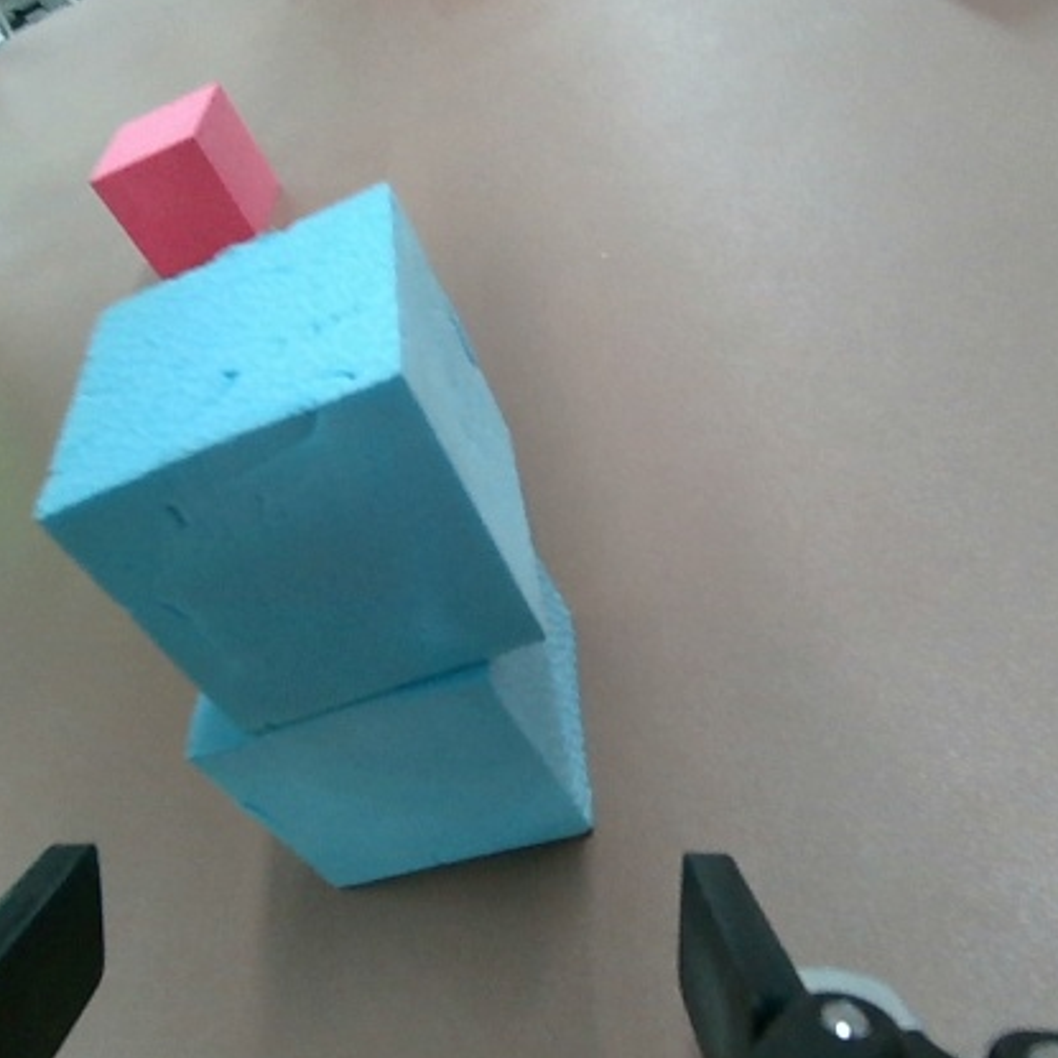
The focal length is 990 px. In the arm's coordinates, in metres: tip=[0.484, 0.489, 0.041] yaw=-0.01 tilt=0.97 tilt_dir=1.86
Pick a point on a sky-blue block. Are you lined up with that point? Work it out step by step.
Sky-blue block: pixel (281, 478)
Spot straight below the gripper: (511, 973)
Error right in the picture ≈ 0.012 m (as if seen from straight overhead; perspective puts the point's pixel left of the landing spot)
Error up in the picture ≈ 0.030 m
Picture right, in the arm's axes = (cos(yaw), sin(yaw)) = (cos(-0.01), sin(-0.01)) = (1.000, -0.010)
Picture up, in the arm's axes = (-sin(yaw), cos(yaw)) = (0.010, 1.000)
Move = error right × picture right + error up × picture up = 0.012 × (1.000, -0.010) + 0.030 × (0.010, 1.000) = (0.012, 0.030) m
New position = tip + move = (0.484, 0.489) + (0.012, 0.030) = (0.496, 0.519) m
Distance to move = √(0.012² + 0.030²) = 0.032 m
Lined up (within 0.02 m)? 0.032 ≥ 0.02, so no
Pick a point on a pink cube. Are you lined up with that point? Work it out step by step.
Pink cube: pixel (184, 177)
Spot straight below the gripper: (511, 973)
Error right in the picture ≈ -0.126 m
Error up in the picture ≈ 0.365 m
Picture right, in the arm's axes = (cos(yaw), sin(yaw)) = (cos(-0.01), sin(-0.01)) = (1.000, -0.010)
Picture up, in the arm's axes = (-sin(yaw), cos(yaw)) = (0.010, 1.000)
Move = error right × picture right + error up × picture up = -0.126 × (1.000, -0.010) + 0.365 × (0.010, 1.000) = (-0.122, 0.366) m
New position = tip + move = (0.484, 0.489) + (-0.122, 0.366) = (0.362, 0.855) m
Distance to move = √((-0.122)² + 0.366²) = 0.386 m
Lined up (within 0.02 m)? 0.386 ≥ 0.02, so no
